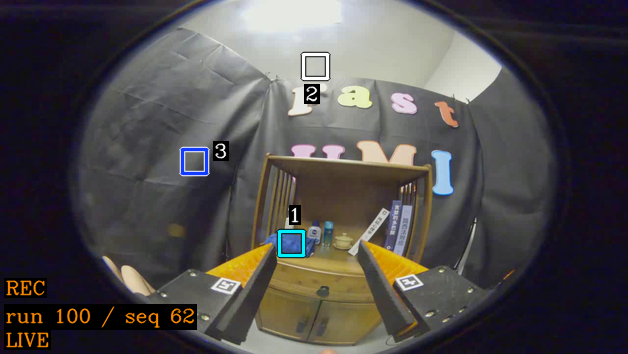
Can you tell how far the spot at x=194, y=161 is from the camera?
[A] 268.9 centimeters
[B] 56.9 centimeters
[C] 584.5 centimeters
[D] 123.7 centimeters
[B]
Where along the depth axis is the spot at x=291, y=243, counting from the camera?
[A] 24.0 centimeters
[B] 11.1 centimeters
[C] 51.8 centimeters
[C]
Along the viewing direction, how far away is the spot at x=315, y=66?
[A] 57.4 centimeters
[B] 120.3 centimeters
[B]
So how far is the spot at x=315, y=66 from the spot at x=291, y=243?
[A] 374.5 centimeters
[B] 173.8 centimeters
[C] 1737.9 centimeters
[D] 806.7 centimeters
[B]
